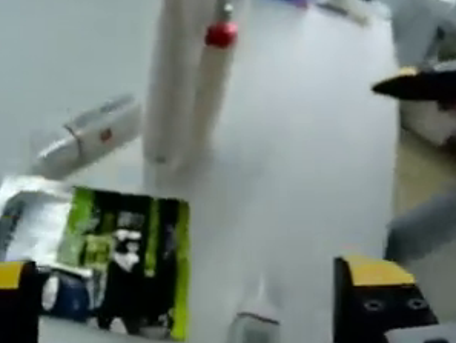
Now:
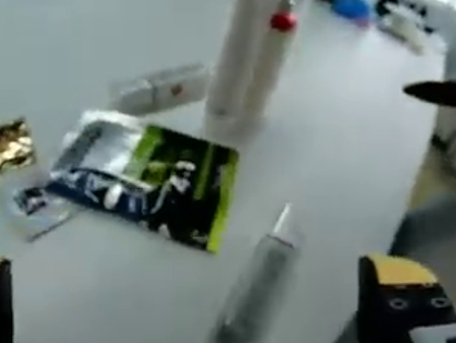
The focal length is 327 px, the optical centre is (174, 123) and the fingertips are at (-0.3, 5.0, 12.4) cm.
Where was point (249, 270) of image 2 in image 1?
out of view
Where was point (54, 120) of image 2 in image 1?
out of view
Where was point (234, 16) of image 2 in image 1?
[160, 35]
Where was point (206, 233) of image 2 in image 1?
[167, 317]
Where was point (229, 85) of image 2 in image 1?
[166, 122]
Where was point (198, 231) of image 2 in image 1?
[152, 318]
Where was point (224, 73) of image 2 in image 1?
[159, 106]
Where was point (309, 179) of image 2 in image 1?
[273, 221]
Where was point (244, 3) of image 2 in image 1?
[171, 19]
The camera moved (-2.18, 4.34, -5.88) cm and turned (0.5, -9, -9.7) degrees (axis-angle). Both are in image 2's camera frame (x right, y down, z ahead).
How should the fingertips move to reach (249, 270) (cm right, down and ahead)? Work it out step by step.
Same point in image 1: out of view, so can't triangulate
Estimated depth ≈ 20.1 cm
Right of the camera ≈ 5.1 cm
Down from the camera ≈ 9.9 cm
From the fingertips = (right, down, depth) − fingertips = (5.1, 9.9, 20.1) − (-0.3, 5.0, 12.4) = (5.4, 4.9, 7.7) cm
Between the fingers? no
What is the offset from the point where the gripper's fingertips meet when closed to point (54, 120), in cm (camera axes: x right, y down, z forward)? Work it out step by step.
Same point in image 1: out of view, so can't triangulate
Estimated depth ≈ 31.4 cm
Right of the camera ≈ -12.1 cm
Down from the camera ≈ -0.2 cm
From the fingertips = (right, down, depth) − fingertips = (-12.1, -0.2, 31.4) − (-0.3, 5.0, 12.4) = (-11.8, -5.2, 19.0) cm
Between the fingers? no
